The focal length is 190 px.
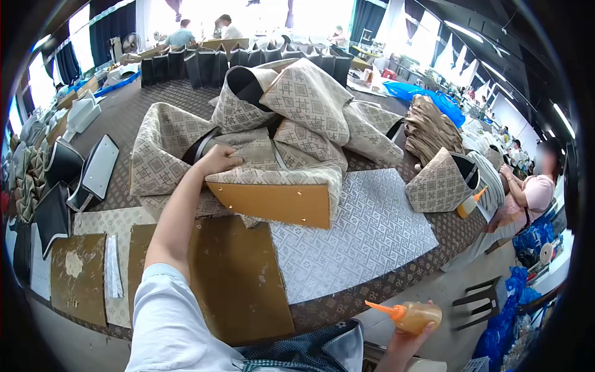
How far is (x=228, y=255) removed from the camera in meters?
0.41

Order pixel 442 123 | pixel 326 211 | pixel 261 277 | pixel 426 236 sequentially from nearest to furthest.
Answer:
pixel 326 211 → pixel 261 277 → pixel 426 236 → pixel 442 123

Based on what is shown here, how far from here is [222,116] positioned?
1.522 ft

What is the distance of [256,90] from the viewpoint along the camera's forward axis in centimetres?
54.8

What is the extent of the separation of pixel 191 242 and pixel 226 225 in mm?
103

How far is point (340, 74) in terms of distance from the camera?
42.02 inches

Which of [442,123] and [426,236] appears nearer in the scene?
[426,236]

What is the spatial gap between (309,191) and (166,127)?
17.55 inches

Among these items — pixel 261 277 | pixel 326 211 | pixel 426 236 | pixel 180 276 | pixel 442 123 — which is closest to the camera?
pixel 180 276

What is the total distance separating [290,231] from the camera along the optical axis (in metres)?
0.48

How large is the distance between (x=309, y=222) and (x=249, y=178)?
0.14m

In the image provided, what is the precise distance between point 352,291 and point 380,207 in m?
0.29

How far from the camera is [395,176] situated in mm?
667

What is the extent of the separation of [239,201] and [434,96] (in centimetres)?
148.7

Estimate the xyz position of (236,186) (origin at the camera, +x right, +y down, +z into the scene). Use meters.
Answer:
(-0.111, 0.002, 0.380)

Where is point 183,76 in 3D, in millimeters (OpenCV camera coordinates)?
(-785, -804, 1064)

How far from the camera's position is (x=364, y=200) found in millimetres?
578

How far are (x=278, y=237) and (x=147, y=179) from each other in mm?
342

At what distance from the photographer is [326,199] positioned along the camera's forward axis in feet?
1.07

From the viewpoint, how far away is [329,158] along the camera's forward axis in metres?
0.52

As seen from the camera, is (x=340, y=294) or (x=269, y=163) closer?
(x=340, y=294)

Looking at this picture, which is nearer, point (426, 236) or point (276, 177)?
point (276, 177)

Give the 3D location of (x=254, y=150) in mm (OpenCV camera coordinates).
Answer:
(-95, -92, 488)
